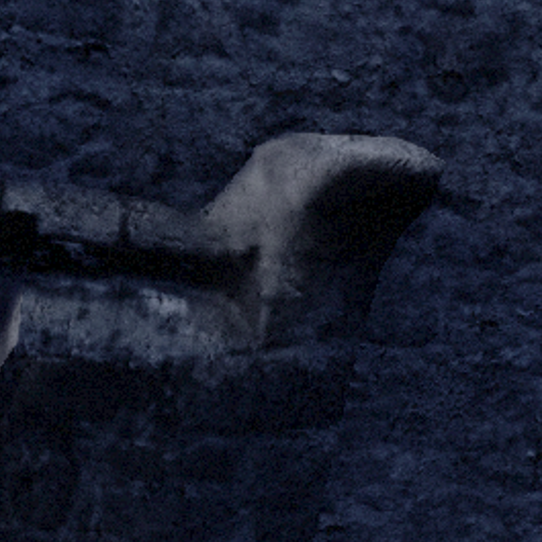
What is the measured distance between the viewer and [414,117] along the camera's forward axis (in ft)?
8.37

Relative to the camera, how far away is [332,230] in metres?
2.20

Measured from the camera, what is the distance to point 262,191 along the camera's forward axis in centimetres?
228

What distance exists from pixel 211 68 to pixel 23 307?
3.42 ft

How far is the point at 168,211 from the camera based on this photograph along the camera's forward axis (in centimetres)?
231

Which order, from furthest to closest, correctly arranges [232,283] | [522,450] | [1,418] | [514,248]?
[522,450], [514,248], [232,283], [1,418]

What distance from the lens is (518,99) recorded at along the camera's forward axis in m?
2.67

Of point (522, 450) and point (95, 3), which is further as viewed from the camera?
point (522, 450)

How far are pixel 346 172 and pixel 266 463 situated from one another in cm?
108

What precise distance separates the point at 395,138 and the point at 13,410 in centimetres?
156

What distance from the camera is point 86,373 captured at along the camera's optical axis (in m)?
2.06

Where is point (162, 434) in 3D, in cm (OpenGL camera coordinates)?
(-38, -55, -218)

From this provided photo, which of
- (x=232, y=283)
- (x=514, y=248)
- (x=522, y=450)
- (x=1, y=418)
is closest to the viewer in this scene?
(x=1, y=418)

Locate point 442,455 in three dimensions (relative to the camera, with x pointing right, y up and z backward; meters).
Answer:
(0.71, -0.79, -2.96)

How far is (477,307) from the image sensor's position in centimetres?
285

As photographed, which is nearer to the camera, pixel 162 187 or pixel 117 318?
pixel 117 318

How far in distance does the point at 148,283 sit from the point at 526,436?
6.09ft

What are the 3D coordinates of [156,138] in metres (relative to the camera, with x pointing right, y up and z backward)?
(-0.41, 0.47, -2.26)

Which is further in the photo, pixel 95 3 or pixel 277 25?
pixel 277 25

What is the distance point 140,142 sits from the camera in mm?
2243

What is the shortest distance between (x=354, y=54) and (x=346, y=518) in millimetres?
1886

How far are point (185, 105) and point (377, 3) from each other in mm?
783

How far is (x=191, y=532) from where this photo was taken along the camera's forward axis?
231 centimetres
